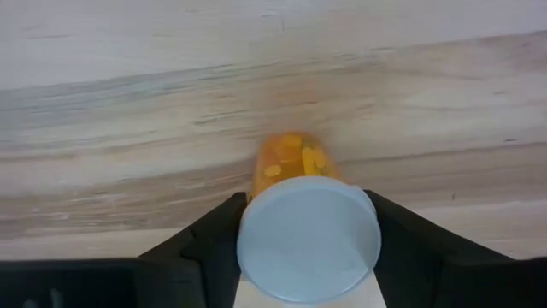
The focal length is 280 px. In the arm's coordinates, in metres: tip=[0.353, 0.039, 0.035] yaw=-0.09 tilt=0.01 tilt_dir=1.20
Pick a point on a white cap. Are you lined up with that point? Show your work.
White cap: at (308, 239)
Going straight down, the gripper lands at: (301, 205)
Offset right in the picture ≈ 0.000 m
Offset up in the picture ≈ 0.005 m, ignoring height (the point only appears below the landing spot because of the viewpoint)
Picture right, in the arm's axes = (cos(yaw), sin(yaw)) = (cos(-0.09), sin(-0.09)) = (0.996, -0.090)
Picture up, in the arm's axes = (-sin(yaw), cos(yaw)) = (0.090, 0.996)
Move = offset right × picture right + offset up × picture up = 0.000 × (0.996, -0.090) + 0.005 × (0.090, 0.996) = (0.000, 0.005) m
Target = tip + move = (0.353, 0.039) + (0.000, 0.005) = (0.353, 0.044) m
Length of the move = √(0.000² + 0.005²) = 0.005 m
Lined up (within 0.02 m)? 0.005 < 0.02, so yes
